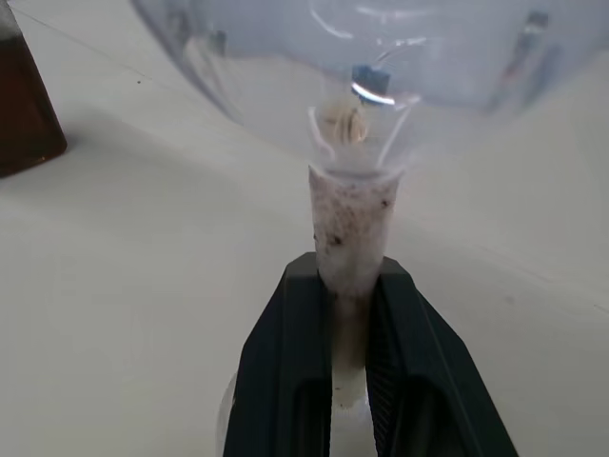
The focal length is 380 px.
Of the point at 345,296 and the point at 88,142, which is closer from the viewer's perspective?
the point at 345,296

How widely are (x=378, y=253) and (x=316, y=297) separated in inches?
0.57

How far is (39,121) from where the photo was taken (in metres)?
0.199

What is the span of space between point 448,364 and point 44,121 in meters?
0.227

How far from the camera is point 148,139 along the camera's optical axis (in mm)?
229

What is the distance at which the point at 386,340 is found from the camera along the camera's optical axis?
0.064 metres

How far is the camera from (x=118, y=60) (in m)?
0.313

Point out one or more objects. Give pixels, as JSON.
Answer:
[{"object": "wine glass", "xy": [353, 238]}]

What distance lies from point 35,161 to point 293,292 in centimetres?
20.4

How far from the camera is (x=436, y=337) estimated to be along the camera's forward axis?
6.4cm

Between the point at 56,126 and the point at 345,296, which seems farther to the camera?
the point at 56,126

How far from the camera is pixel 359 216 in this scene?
2.60 inches

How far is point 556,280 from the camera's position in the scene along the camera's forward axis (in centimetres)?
15.9

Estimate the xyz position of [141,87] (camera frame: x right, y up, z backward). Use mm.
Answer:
(-114, 103, -273)

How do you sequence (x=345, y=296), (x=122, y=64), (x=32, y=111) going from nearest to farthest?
(x=345, y=296), (x=32, y=111), (x=122, y=64)

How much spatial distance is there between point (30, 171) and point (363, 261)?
215 mm

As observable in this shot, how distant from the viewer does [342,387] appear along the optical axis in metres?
0.082

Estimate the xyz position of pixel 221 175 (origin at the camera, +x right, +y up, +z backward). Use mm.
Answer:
(-41, 28, -202)
